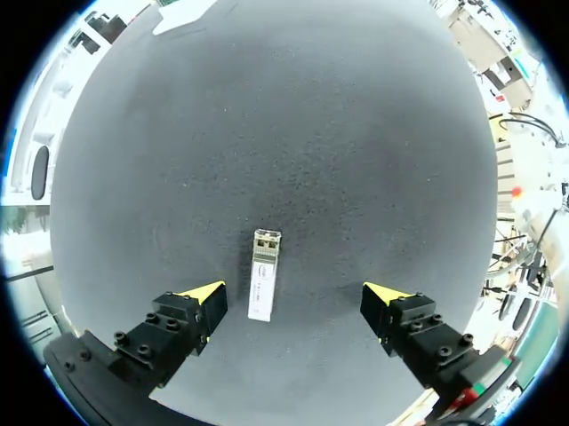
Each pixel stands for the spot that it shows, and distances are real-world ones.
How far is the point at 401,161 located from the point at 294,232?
8.2 cm

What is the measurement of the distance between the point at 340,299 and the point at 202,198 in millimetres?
104

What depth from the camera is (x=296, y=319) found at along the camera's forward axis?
0.339 ft

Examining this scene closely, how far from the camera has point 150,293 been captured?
10.3cm

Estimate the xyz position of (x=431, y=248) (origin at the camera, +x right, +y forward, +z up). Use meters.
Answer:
(0.097, 0.103, -0.022)

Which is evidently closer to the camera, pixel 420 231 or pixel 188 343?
pixel 188 343

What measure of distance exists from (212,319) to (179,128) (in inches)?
4.87

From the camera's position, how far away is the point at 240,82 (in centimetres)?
10.2

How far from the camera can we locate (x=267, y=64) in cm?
10.2

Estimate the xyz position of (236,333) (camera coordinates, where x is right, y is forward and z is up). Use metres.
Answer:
(-0.038, 0.103, -0.078)

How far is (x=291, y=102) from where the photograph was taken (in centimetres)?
10.2

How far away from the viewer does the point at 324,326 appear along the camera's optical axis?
10.3 centimetres

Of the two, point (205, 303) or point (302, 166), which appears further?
point (302, 166)

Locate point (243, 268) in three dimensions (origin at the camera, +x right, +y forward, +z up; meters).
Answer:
(-0.029, 0.104, -0.030)

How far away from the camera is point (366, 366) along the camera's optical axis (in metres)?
0.103

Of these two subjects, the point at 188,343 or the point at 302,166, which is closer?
the point at 188,343

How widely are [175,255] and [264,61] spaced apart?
151mm

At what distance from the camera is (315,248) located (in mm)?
103

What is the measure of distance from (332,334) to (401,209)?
0.092 meters

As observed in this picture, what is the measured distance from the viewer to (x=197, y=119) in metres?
0.102

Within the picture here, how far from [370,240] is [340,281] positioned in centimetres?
3.0
